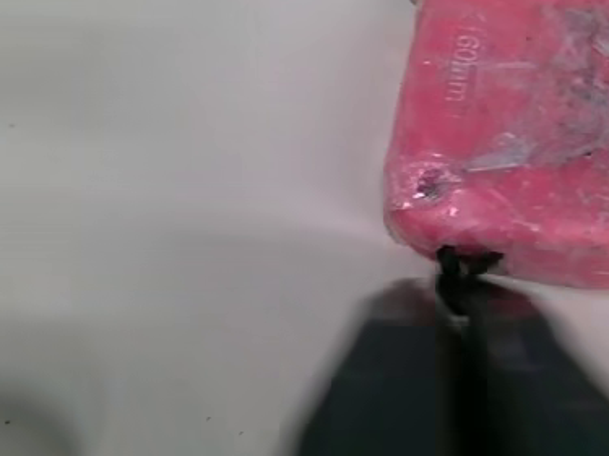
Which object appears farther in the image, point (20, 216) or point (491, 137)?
point (20, 216)

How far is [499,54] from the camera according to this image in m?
0.10

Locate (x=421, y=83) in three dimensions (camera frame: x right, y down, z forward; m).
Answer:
(0.018, -0.022, 0.096)

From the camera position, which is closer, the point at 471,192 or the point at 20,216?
the point at 471,192

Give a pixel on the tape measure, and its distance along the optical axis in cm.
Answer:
(570, 127), 8.9 cm

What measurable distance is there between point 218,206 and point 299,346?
0.03m

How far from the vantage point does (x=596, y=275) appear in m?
0.09

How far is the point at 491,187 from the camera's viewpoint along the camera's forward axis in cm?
8.7

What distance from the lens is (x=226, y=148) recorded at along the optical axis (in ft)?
0.38

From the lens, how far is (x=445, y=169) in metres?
0.09

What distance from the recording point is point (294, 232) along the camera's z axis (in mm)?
107

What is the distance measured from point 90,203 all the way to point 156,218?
1.2 centimetres

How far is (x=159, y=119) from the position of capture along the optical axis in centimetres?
12.2

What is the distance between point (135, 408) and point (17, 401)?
0.02m

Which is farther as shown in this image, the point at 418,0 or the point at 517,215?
the point at 418,0

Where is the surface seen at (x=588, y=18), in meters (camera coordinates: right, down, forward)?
(0.045, -0.033, 0.097)

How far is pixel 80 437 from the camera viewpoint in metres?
0.09

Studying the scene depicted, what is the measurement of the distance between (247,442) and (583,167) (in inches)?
2.41
